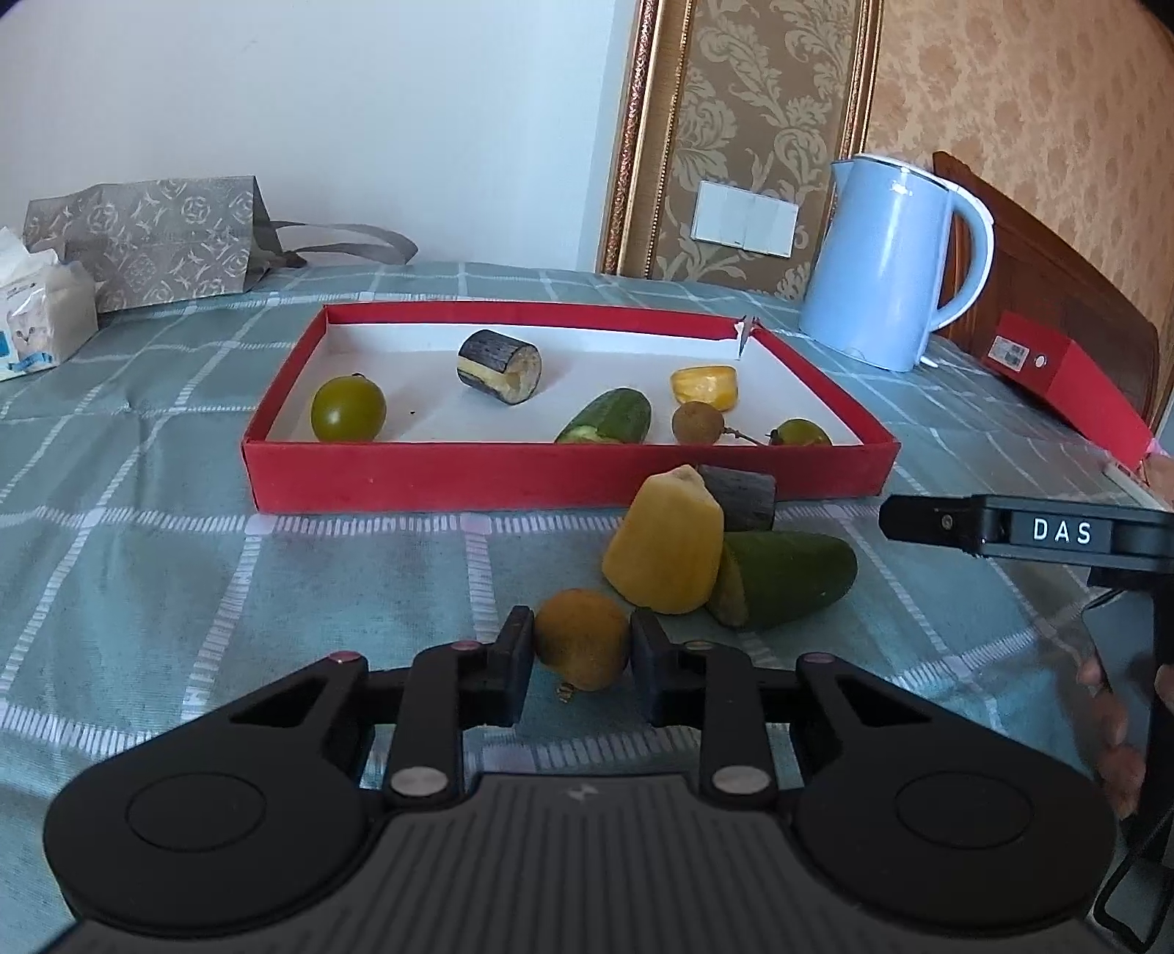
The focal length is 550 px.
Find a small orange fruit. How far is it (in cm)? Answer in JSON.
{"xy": [582, 648], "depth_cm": 13.7}
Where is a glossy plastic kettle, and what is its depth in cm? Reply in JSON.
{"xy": [881, 272], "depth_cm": 49.3}
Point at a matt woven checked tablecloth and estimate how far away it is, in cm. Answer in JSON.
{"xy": [221, 558], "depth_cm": 17.4}
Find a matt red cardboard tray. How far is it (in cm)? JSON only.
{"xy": [456, 470], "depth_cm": 20.3}
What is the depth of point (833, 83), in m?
0.616
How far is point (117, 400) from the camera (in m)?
0.253
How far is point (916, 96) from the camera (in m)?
0.681
